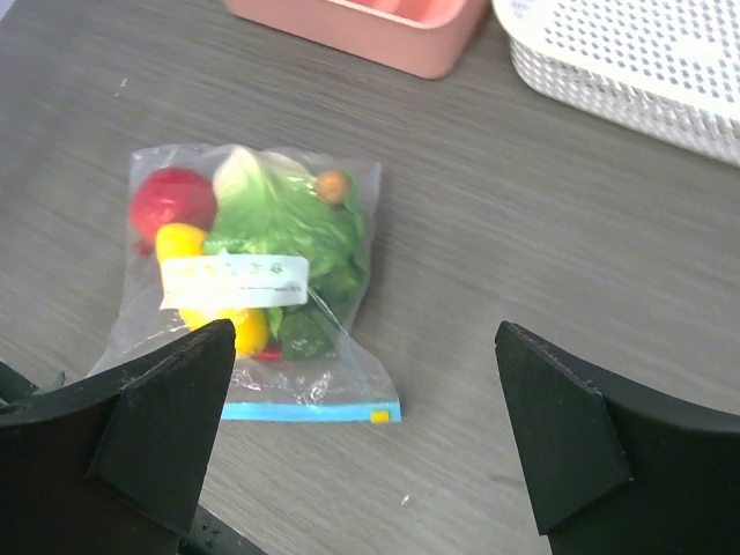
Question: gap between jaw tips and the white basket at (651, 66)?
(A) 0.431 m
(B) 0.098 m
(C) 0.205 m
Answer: A

